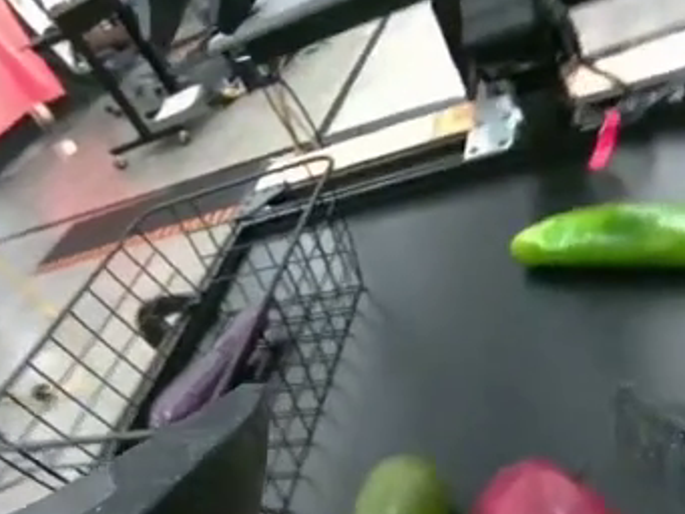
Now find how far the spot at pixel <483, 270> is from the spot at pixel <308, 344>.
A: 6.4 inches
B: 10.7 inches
A: 6.4 inches
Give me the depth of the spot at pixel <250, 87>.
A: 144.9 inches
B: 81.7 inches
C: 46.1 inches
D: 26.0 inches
C: 46.1 inches
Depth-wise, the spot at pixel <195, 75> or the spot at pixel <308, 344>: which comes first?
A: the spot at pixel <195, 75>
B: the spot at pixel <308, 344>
B: the spot at pixel <308, 344>
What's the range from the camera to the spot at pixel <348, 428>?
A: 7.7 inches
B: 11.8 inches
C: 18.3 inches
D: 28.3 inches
C: 18.3 inches
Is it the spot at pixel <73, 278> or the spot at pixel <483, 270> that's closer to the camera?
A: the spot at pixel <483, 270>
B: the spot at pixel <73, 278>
A: the spot at pixel <483, 270>
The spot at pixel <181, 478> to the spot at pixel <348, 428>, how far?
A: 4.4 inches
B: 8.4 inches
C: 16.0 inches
C: 16.0 inches
